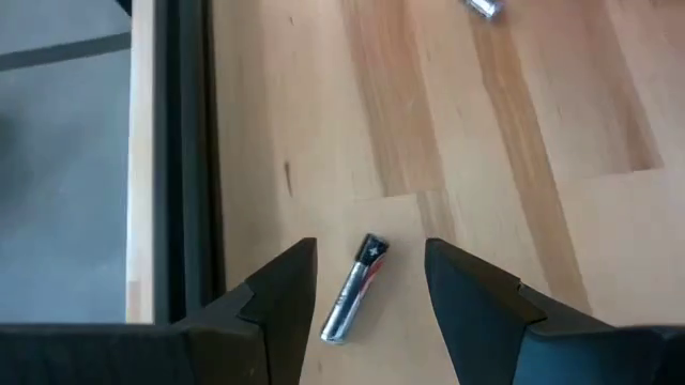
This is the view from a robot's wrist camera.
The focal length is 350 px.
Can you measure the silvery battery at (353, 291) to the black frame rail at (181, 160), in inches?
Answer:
approximately 3.5 inches
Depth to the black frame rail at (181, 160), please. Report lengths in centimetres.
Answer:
approximately 14.6 centimetres
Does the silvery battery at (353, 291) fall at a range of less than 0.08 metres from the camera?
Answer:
no
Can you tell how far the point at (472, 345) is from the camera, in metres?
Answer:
approximately 0.077 metres
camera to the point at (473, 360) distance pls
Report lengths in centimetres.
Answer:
approximately 7.7 centimetres
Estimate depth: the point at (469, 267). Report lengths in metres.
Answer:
approximately 0.083 metres
